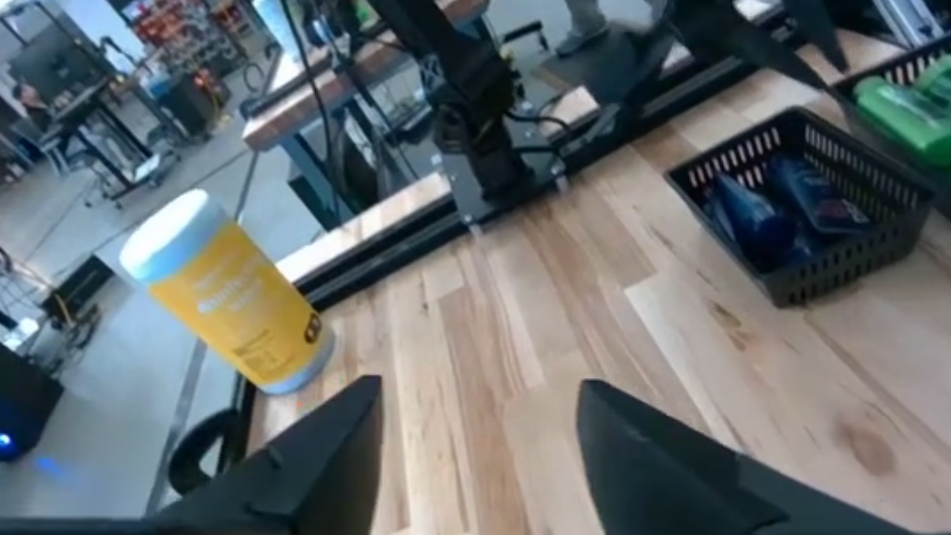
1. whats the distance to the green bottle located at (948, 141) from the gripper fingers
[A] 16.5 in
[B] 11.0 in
A
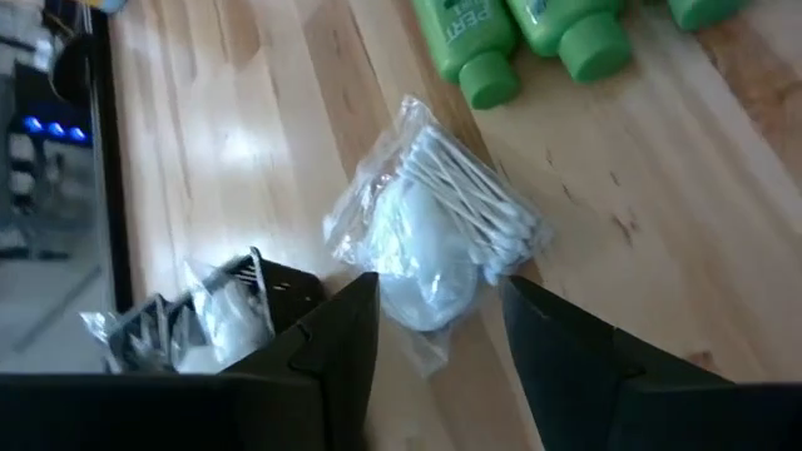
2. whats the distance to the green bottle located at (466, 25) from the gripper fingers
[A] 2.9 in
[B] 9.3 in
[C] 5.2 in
C
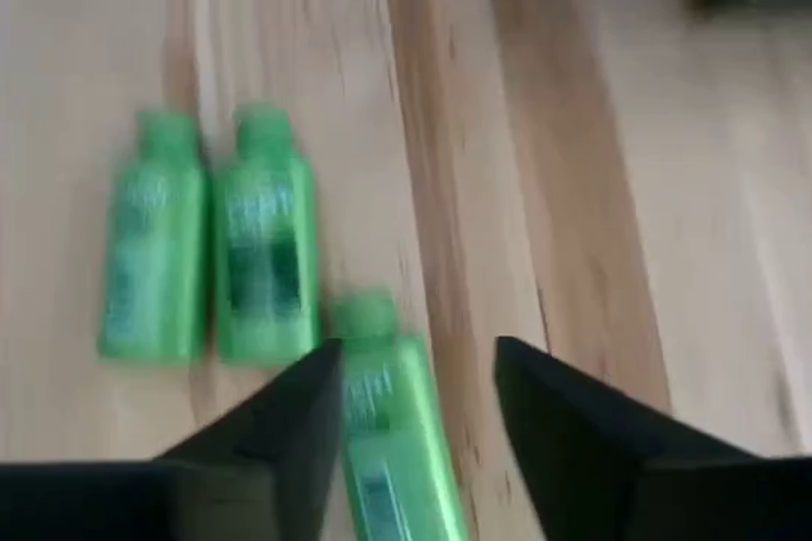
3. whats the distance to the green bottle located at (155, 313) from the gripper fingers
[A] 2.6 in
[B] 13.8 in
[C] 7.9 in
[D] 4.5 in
D
